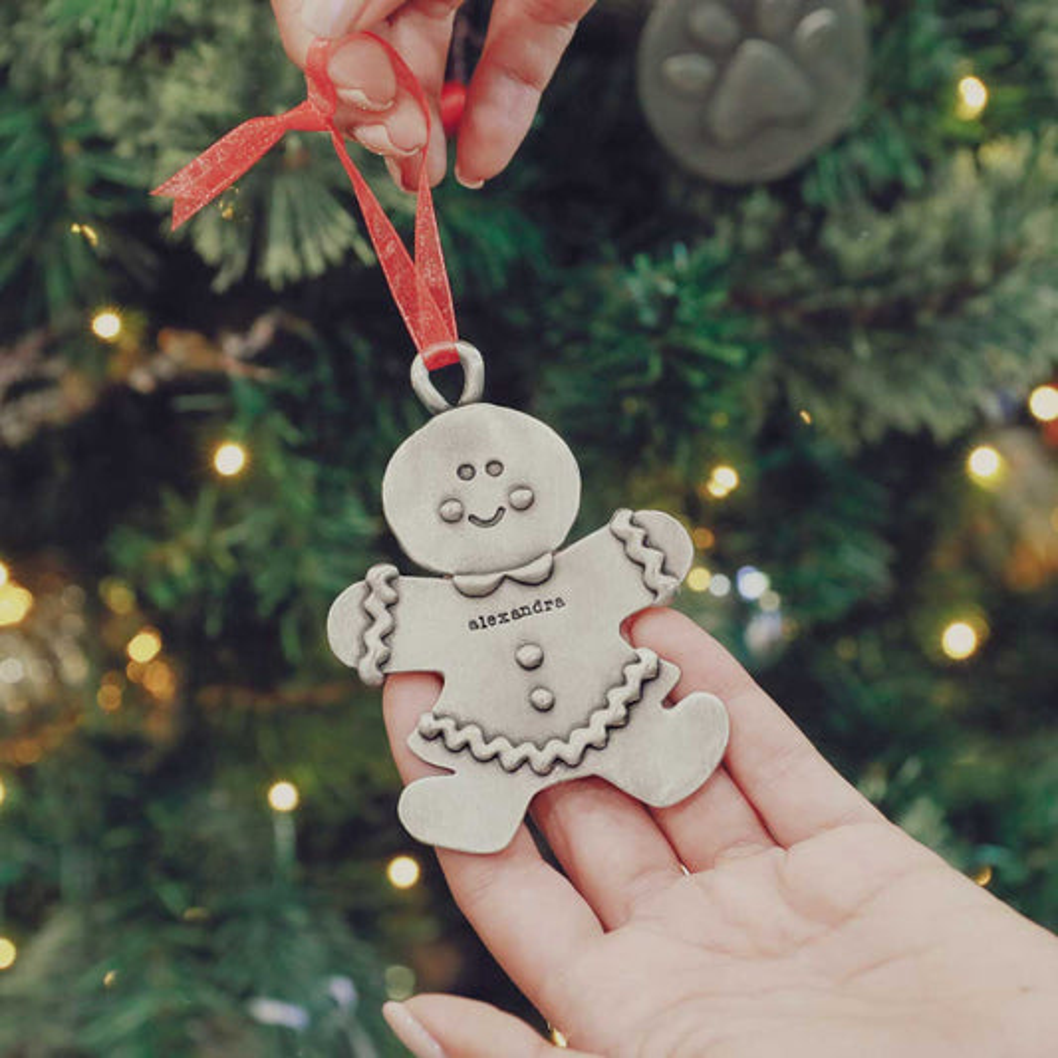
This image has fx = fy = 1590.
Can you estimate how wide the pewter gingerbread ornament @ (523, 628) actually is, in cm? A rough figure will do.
~7 centimeters

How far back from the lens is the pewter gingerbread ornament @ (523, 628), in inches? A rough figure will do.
~12 inches

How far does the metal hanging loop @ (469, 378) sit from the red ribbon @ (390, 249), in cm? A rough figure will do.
~3 centimeters

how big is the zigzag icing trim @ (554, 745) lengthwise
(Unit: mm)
~46 millimeters

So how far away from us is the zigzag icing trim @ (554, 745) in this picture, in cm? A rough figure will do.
~31 centimeters

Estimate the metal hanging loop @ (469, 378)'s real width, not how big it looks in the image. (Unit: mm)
~14 millimeters

